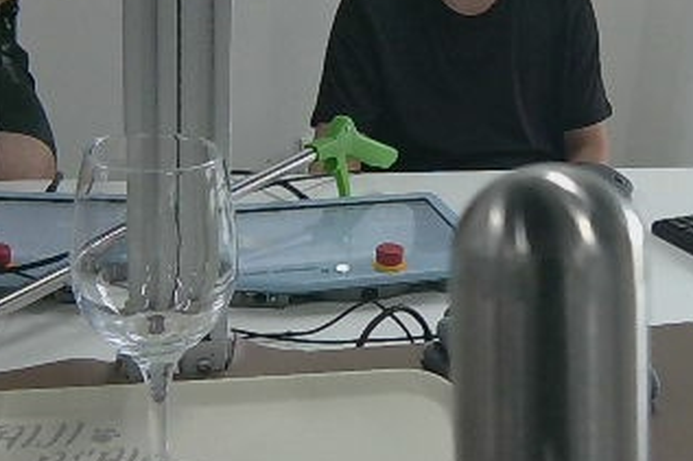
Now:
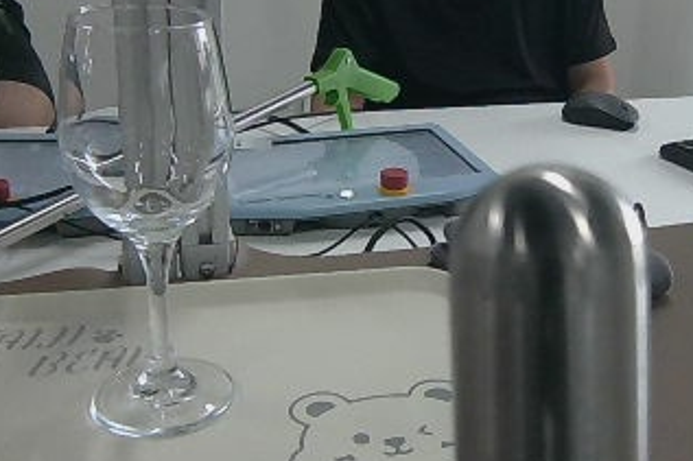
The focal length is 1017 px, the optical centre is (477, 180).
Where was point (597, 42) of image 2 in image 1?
[594, 108]
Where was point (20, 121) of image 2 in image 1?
[22, 174]
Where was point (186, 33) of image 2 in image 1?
[196, 170]
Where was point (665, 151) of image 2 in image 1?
[657, 228]
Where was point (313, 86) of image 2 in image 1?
[313, 153]
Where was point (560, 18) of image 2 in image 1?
[558, 83]
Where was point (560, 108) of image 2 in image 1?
hidden
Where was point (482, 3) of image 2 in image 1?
[482, 66]
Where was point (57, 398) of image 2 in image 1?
out of view
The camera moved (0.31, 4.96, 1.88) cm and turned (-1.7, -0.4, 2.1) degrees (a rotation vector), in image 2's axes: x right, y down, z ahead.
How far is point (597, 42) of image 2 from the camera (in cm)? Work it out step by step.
In image 1: (594, 108)
Lens distortion: small
Without the rotation = (594, 108) rotated by (1.7, 0.4, -2.1) degrees = (598, 73)
Parallax in y = 73 - 42 = 31 px
Pixels from centre = 73 - 180 = -107 px
Depth = (focal length * move down - pixels from centre * move ahead) / parallax = (1017 * 4.96 - (-107) * 1.88) / 31 = (5044.32 - (-201.16)) / 31 = 5245.48 / 31 = 169.2 cm
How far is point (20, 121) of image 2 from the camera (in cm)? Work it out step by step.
In image 1: (22, 174)
Lens distortion: small
Without the rotation = (22, 174) rotated by (1.7, 0.4, -2.1) degrees = (30, 160)
Parallax in y = 160 - 121 = 39 px
Pixels from centre = 160 - 180 = -20 px
Depth = (focal length * move down - pixels from centre * move ahead) / parallax = (1017 * 4.96 - (-20) * 1.88) / 39 = (5044.32 - (-37.6)) / 39 = 5081.92 / 39 = 130.3 cm
